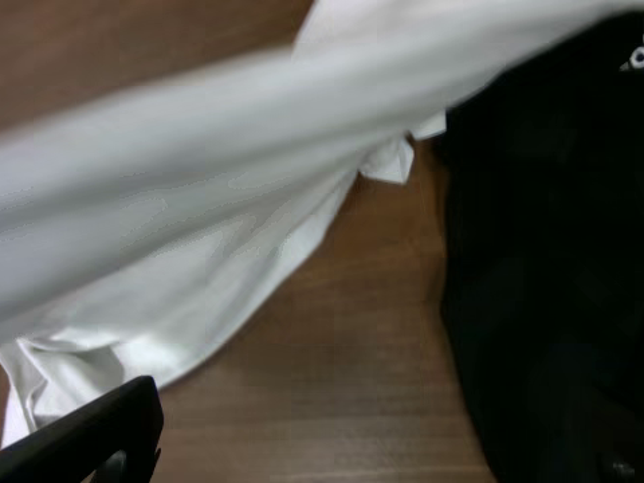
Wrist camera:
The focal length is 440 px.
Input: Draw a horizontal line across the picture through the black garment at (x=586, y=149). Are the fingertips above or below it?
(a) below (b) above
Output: (a)
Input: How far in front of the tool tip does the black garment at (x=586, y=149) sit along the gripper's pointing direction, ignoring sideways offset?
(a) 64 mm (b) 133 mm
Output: (b)
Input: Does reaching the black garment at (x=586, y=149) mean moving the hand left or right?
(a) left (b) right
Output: (b)
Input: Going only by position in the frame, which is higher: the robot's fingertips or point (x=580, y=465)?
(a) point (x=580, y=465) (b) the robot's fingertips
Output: (b)
